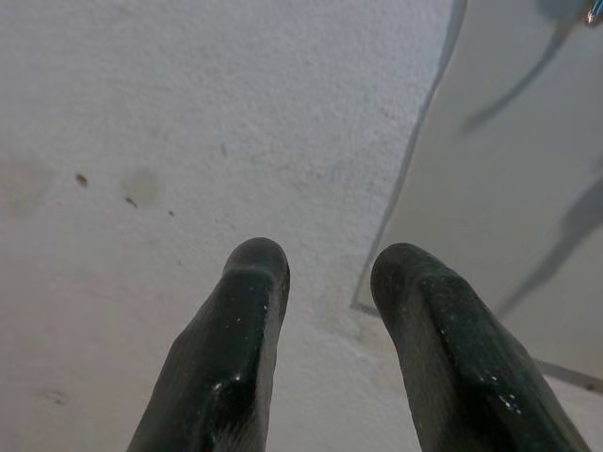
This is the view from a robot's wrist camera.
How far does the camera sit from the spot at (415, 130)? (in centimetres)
~19.6 centimetres.

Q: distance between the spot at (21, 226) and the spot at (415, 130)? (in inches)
~10.3 inches.

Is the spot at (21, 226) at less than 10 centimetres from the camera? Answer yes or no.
No.

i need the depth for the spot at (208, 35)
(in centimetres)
~20.0 centimetres.

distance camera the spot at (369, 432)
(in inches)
~10.3 inches.

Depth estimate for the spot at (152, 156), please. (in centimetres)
~22.6 centimetres.

